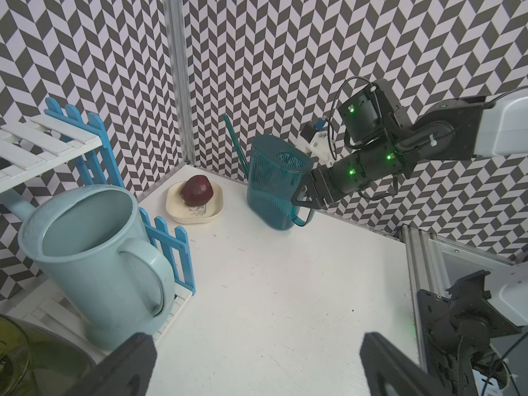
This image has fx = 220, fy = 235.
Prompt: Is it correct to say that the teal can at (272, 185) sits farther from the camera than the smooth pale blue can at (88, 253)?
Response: yes

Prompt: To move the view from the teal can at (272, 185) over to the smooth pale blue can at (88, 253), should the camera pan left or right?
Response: left

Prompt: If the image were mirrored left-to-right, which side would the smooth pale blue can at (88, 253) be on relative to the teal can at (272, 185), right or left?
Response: right

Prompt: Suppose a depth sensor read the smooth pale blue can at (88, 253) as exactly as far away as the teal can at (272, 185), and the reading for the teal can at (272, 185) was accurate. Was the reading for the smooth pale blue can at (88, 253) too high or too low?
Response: too high

